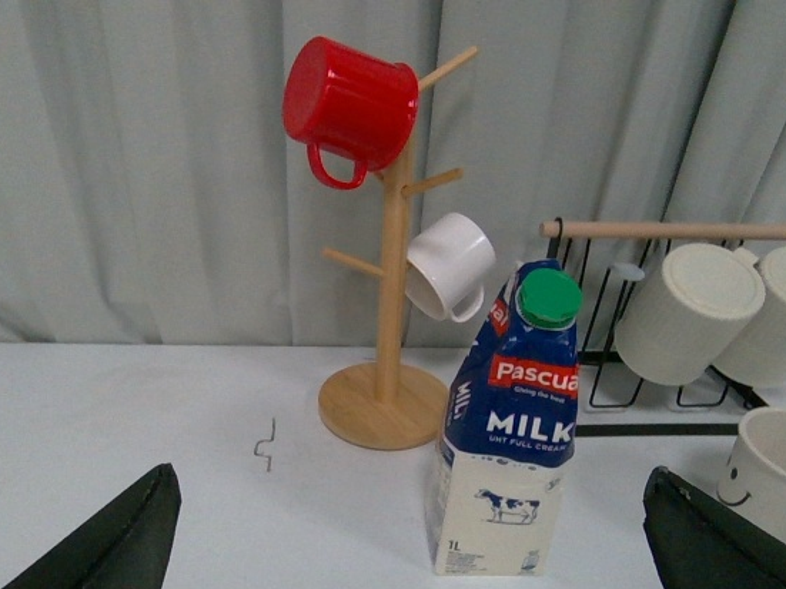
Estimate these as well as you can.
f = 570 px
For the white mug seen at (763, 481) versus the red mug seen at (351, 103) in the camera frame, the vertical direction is down.
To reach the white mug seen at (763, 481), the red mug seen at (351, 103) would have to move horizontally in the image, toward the right.
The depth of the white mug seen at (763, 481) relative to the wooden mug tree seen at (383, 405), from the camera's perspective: closer.
